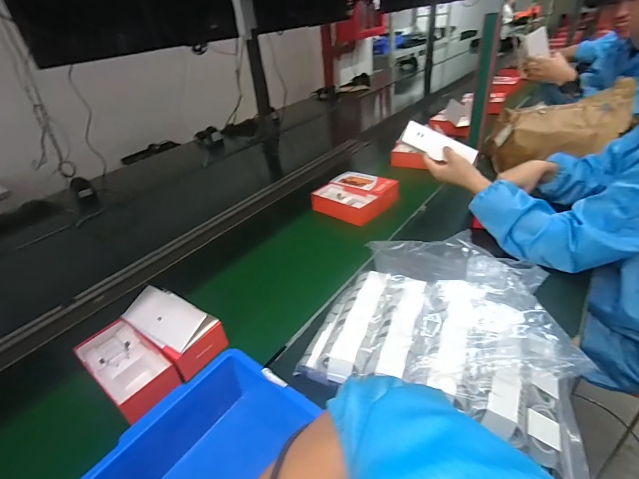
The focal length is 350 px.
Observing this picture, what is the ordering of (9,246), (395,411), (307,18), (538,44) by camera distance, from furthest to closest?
1. (307,18)
2. (538,44)
3. (9,246)
4. (395,411)

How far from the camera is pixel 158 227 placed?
1.359 meters

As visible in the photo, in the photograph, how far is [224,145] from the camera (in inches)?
65.32

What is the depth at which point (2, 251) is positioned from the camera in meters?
1.026

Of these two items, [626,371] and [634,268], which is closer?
[634,268]

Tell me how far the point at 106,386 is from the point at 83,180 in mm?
991

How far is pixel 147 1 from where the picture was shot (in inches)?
45.38

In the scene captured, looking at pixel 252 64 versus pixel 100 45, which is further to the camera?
pixel 252 64

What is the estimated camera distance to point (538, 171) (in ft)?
2.638

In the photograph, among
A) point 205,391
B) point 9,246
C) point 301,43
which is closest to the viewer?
point 205,391

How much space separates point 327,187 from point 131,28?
0.855 metres

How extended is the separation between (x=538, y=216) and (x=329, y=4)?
162.5cm

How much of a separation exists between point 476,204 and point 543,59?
927mm

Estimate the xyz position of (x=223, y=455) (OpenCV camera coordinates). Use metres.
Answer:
(-0.136, 0.306, 0.492)

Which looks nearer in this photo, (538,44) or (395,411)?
(395,411)

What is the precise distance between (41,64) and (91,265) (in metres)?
0.615

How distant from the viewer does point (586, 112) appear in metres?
0.987

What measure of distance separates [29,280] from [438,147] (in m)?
1.246

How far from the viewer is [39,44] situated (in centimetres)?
97.0

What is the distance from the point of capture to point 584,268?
2.222ft

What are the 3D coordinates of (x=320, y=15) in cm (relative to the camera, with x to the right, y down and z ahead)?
(0.2, -113.3, 178.5)

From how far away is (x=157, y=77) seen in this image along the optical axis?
1.200m

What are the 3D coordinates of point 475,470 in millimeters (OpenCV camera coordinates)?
(86, 127, 194)
